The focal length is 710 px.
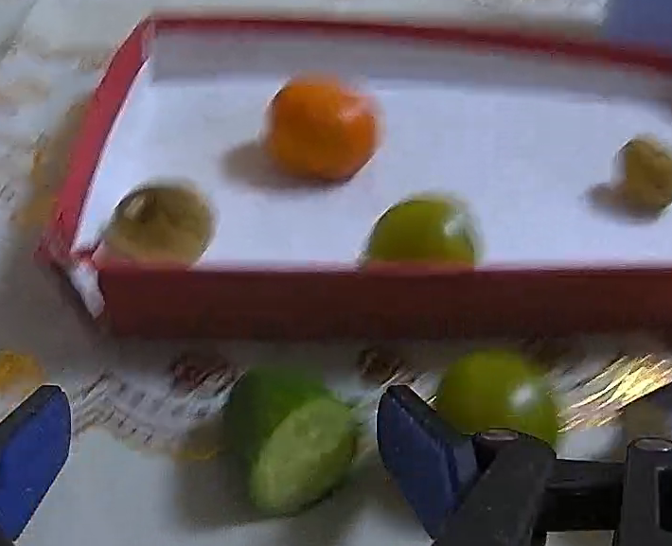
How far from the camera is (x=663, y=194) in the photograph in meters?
0.274

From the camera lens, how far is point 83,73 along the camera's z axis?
34.1 centimetres

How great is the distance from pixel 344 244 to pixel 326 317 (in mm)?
56

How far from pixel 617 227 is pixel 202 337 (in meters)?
0.175

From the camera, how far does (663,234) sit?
0.272 meters

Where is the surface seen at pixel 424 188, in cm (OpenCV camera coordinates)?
(3.6, -3.3, 28.0)

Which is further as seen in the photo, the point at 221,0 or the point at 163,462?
the point at 221,0

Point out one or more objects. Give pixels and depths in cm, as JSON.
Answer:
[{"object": "green fruit", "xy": [498, 400], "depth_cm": 16.0}, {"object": "red tray", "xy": [477, 295], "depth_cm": 19.6}]

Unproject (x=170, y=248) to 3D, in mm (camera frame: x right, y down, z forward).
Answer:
(-49, -7, 208)

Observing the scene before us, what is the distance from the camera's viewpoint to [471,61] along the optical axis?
35.4 cm

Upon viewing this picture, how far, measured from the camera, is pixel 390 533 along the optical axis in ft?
0.523

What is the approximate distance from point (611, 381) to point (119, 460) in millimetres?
145

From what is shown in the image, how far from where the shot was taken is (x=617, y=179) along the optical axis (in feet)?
0.998

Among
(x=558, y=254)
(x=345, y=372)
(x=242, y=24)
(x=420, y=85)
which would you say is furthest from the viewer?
(x=420, y=85)

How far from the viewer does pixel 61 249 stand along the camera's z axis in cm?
17.4

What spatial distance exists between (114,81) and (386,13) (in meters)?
0.258

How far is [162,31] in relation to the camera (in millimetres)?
317

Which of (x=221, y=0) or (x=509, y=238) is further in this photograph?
(x=221, y=0)
